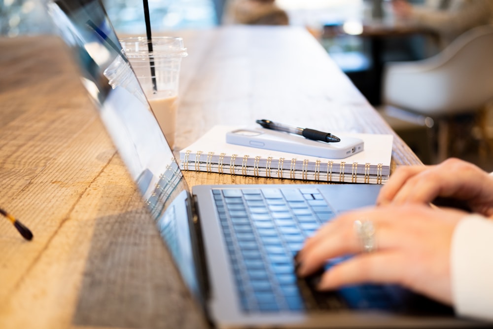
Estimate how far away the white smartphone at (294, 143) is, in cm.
77.5
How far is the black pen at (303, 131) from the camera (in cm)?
78.0
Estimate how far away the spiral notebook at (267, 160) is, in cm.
74.9
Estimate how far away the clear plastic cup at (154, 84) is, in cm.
85.8
